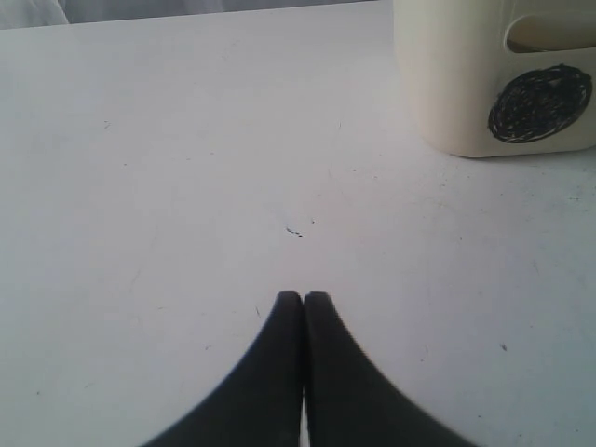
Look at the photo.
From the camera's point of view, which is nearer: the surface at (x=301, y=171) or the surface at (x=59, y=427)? the surface at (x=59, y=427)
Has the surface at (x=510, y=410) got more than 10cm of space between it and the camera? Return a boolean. true
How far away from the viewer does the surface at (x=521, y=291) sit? 28.2cm
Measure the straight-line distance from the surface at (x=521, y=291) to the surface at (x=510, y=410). 7.7cm
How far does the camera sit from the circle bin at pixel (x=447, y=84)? 33.4cm
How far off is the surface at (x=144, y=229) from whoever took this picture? 35.2cm
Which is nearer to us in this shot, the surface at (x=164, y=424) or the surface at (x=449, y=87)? the surface at (x=164, y=424)
